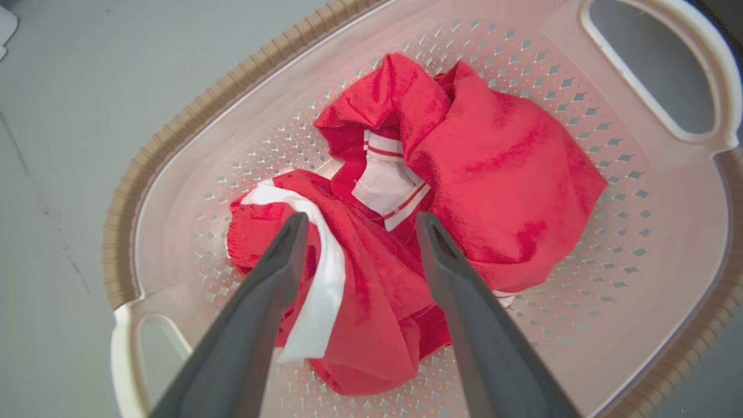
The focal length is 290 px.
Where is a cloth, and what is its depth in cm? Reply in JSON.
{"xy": [509, 173], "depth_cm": 16.6}
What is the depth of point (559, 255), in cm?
16.8
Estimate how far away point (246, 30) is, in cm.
30.4
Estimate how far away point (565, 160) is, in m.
0.181
